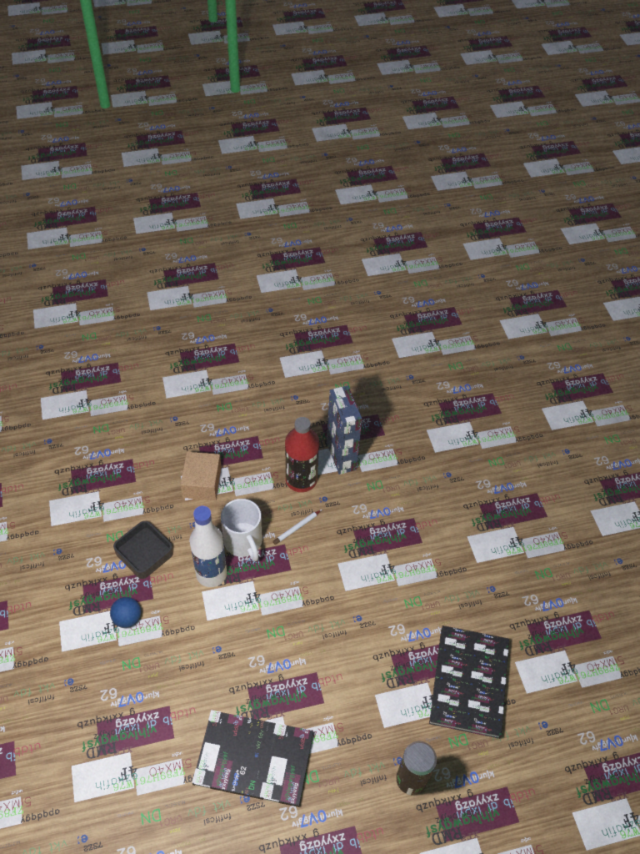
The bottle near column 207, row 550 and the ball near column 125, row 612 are 0.19 metres apart.
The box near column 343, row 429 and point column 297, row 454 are 0.10 metres apart.
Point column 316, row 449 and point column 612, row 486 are 0.64 metres apart.
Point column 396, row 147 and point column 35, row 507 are 1.42 metres apart.
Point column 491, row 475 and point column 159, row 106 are 1.49 metres apart.
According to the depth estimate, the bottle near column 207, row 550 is 1.63 metres from the camera.
